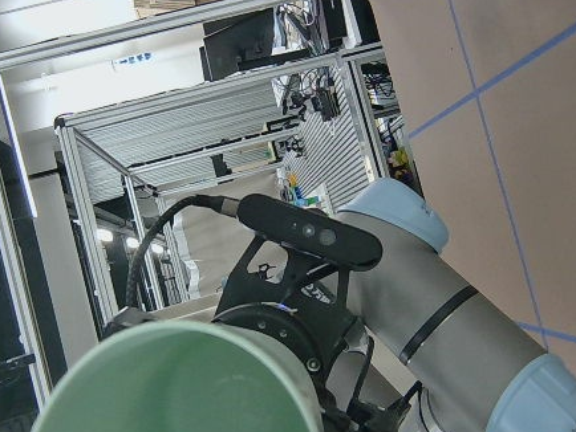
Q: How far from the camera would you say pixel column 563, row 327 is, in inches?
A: It's roughly 37.0 inches from the lens.
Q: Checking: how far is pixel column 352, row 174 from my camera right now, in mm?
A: It's 2271 millimeters away.
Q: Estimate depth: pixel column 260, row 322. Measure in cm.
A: I'd estimate 34.6 centimeters.
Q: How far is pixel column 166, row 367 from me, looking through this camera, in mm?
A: 278 millimeters, roughly.
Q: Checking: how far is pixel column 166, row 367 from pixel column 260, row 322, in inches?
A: Straight line: 3.1 inches.
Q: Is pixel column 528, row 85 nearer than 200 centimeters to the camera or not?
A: yes
